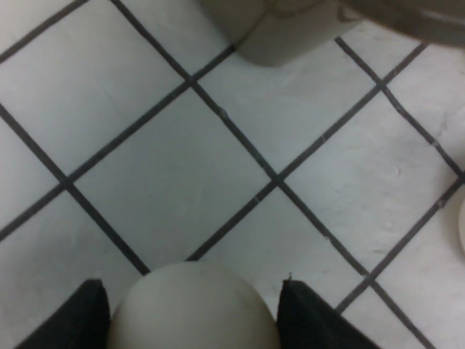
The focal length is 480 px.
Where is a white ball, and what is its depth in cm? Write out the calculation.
Location: (194, 330)
Endpoints: (111, 321), (274, 321)
Size in pixels = 274 - 111 = 163 px
True size ≈ 3.6 cm
Distance = focal length * true size / size in pixels = 480 * 3.6 / 163 = 10.6 cm
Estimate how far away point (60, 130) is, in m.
0.14
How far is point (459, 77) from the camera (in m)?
0.16
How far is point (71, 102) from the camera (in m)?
0.14
